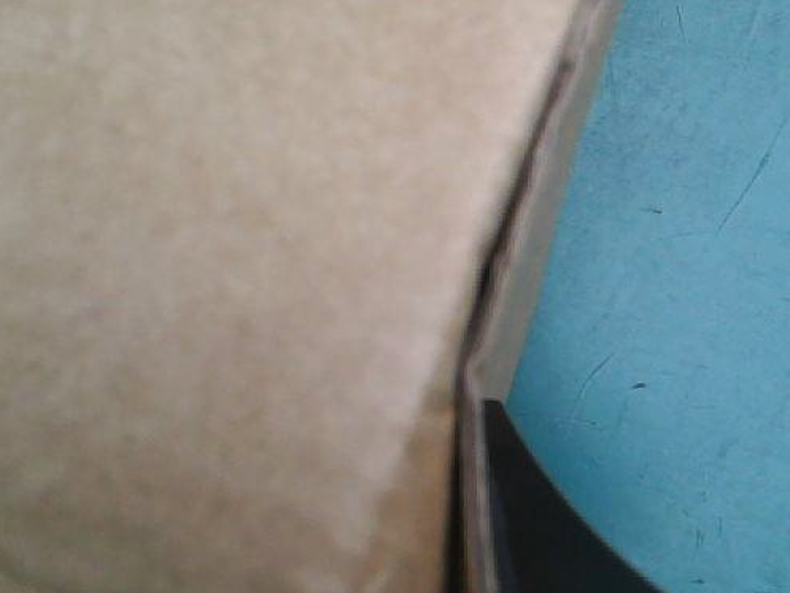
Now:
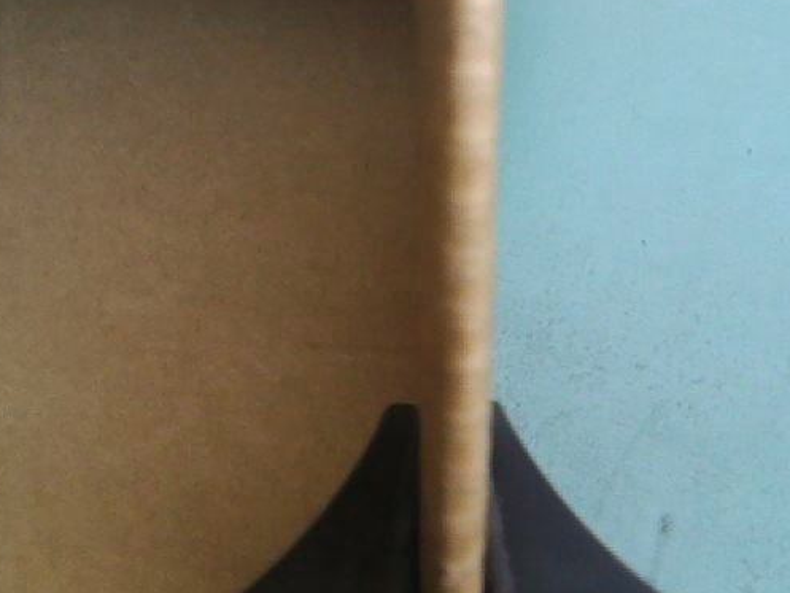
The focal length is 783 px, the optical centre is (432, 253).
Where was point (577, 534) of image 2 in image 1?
on the gripper
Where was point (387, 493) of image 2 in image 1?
on the gripper
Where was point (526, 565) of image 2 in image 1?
on the gripper
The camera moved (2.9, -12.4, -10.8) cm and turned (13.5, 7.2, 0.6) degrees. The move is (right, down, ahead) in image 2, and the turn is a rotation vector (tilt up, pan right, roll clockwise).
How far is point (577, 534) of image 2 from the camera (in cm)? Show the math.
Match in image 1: it moves with the camera, so can't triangulate
Estimated depth: about 8.3 cm
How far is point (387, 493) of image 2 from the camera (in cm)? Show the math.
Match in image 1: it moves with the camera, so can't triangulate
Estimated depth: about 9.1 cm
